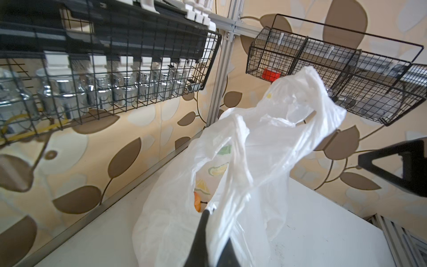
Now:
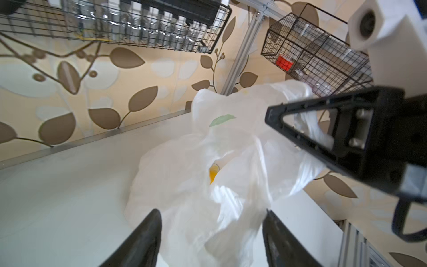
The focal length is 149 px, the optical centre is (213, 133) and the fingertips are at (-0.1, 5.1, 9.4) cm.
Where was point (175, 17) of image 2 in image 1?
[157, 60]
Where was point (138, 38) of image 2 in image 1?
[111, 103]
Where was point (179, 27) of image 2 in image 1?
[165, 72]
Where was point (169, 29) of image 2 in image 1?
[151, 77]
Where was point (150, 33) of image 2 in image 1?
[126, 91]
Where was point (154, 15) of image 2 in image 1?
[128, 66]
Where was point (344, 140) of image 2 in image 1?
out of view
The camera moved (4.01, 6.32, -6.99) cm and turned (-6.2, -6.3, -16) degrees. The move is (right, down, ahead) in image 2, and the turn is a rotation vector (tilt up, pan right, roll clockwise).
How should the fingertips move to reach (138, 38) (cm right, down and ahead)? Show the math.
In image 1: (111, 103)
Lens distortion: small, but non-square pixels can throw off triangulation
Depth by eye ≈ 22.1 cm
Right of the camera ≈ -11.1 cm
Down from the camera ≈ -13.2 cm
Offset = (right, down, depth) - fingertips = (-11.1, -13.2, 22.1) - (-0.1, 5.1, 9.4) = (-11.0, -18.3, 12.7) cm
Between the fingers? no
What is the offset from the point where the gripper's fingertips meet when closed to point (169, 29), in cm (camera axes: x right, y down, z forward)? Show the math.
In image 1: (151, 77)
Lens distortion: small
Corrected for the turn = (151, 77) rotated by (6.2, 6.3, 16) degrees = (187, 47)
Parallax in x = 187 - 169 = 18 px
Pixels from centre = 187 - 213 = -26 px
Depth = (focal length × move right - pixels from centre × move ahead) / parallax = (149 × 4.01 - (-26) × (-6.99)) / 18 = (597.49 - 181.74) / 18 = 415.75 / 18 = 23.1 cm
Right of the camera ≈ -6.9 cm
Down from the camera ≈ -15.2 cm
Offset = (right, down, depth) - fingertips = (-6.9, -15.2, 23.1) - (-0.1, 5.1, 9.4) = (-6.8, -20.3, 13.7) cm
Between the fingers? no
